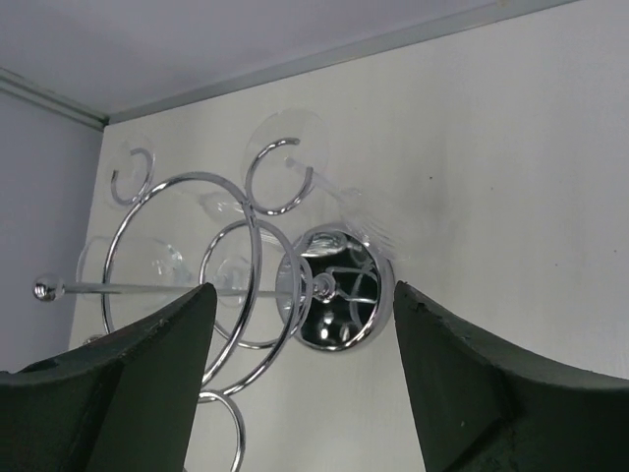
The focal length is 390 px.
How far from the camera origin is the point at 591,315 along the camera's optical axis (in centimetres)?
31.6

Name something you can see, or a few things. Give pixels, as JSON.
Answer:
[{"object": "clear wine glass", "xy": [295, 177]}]

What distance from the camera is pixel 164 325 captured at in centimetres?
9.8

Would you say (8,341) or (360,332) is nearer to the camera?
(360,332)

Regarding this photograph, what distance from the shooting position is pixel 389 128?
0.442m

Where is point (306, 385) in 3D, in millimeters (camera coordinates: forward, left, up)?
(443, 10, -169)

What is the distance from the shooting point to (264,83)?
566 mm

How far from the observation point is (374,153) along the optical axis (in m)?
0.446

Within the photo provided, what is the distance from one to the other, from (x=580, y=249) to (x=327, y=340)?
0.256 meters

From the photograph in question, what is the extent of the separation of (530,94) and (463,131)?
67 mm

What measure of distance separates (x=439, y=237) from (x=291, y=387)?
0.243 m

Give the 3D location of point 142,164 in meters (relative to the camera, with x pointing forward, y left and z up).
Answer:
(0.684, 0.308, 0.133)

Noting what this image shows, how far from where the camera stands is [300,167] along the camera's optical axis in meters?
0.499

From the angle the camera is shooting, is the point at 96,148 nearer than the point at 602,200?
No

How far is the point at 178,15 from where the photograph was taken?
1.582 ft

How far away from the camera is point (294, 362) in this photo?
45.6cm

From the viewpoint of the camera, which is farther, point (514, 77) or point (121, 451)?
point (514, 77)

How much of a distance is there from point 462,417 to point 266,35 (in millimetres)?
531
